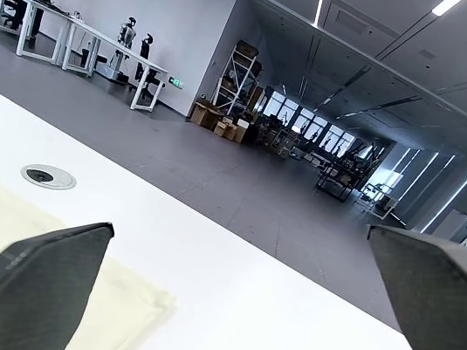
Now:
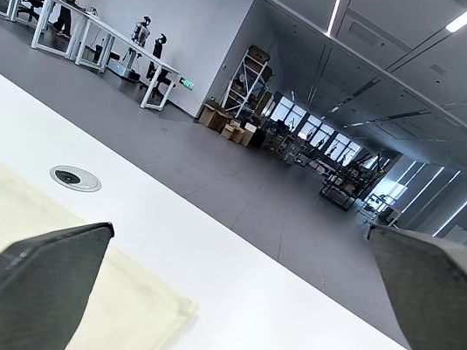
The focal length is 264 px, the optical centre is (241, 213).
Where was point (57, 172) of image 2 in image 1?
[28, 171]
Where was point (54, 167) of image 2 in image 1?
[25, 166]
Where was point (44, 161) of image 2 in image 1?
[15, 161]
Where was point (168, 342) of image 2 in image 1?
[141, 335]
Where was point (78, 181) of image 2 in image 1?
[51, 179]
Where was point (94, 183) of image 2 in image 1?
[69, 181]
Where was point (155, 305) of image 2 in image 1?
[129, 298]
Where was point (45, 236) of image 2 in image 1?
on the gripper
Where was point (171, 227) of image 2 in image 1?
[151, 221]
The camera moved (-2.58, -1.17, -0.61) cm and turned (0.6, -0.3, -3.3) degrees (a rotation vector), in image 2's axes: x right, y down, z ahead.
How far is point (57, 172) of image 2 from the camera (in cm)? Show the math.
Same point in image 1: (28, 171)
Lens distortion: small
With the camera's turn undone = (28, 171) rotated by (-0.6, 0.3, 3.3) degrees = (33, 162)
Shift in x = 33 - 57 = -24 px
Pixels from centre = 33 - 241 = -208 px
Depth = (focal length · move right - pixels from centre · move ahead) / shift = (264 · (-2.58) - (-208) · (-0.61)) / (-24) = (-681.12 - 126.88) / (-24) = -808 / (-24) = 33.7 cm
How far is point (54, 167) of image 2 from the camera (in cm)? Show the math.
Same point in image 1: (25, 166)
Lens distortion: small
With the camera's turn undone = (25, 166) rotated by (-0.6, 0.3, 3.3) degrees = (31, 157)
Shift in x = 31 - 54 = -23 px
Pixels from centre = 31 - 241 = -210 px
Depth = (focal length · move right - pixels from centre · move ahead) / shift = (264 · (-2.58) - (-210) · (-0.61)) / (-23) = (-681.12 - 128.1) / (-23) = -809.22 / (-23) = 35.2 cm
